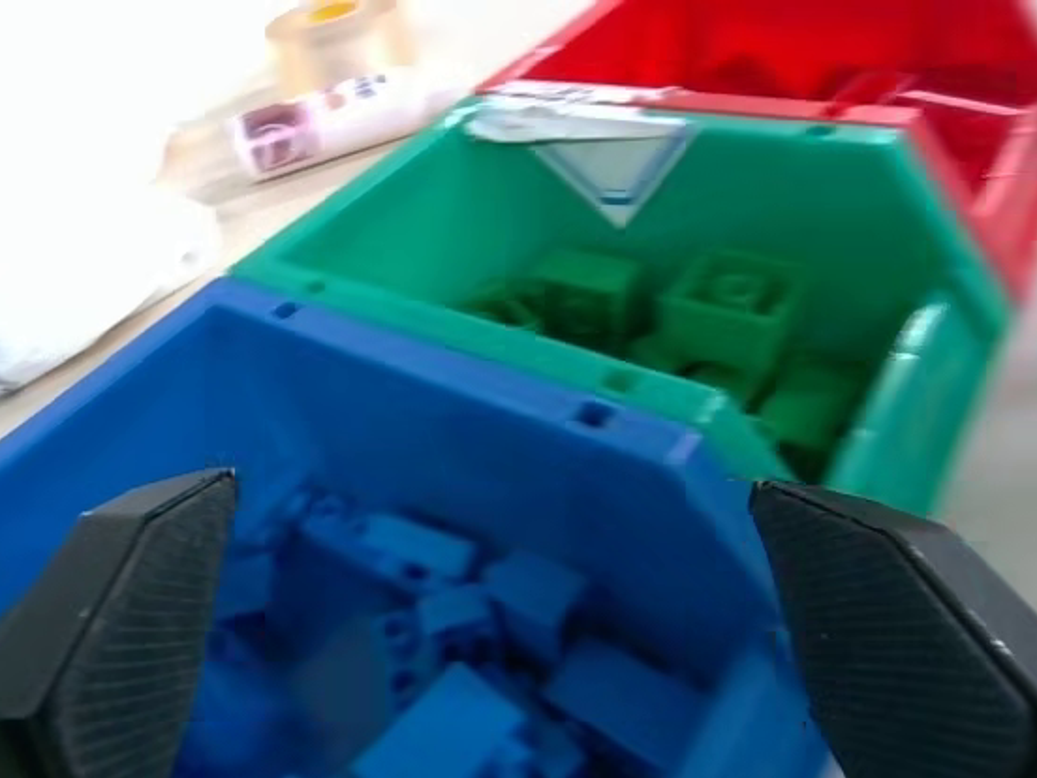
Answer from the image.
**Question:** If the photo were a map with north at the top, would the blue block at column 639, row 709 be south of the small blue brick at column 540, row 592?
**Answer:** yes

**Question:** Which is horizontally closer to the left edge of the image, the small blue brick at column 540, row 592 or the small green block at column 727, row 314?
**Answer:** the small blue brick

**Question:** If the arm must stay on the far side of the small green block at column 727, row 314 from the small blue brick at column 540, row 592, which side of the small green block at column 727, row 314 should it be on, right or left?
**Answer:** right

